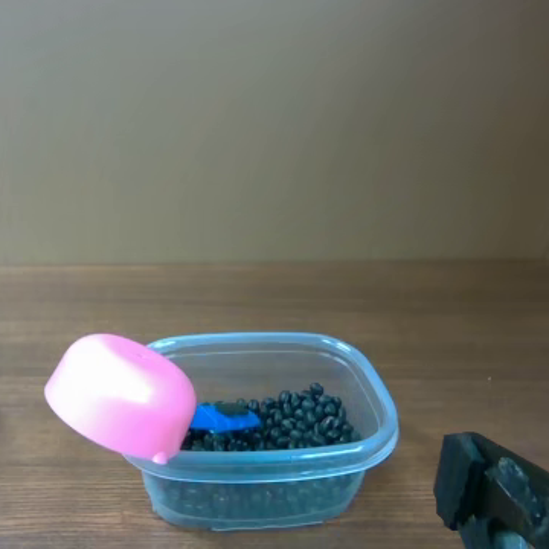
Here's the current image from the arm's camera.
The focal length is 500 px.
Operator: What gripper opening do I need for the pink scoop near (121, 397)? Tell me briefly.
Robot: About 6.7 cm.
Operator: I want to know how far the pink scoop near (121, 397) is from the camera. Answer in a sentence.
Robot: It's about 21.7 cm away.
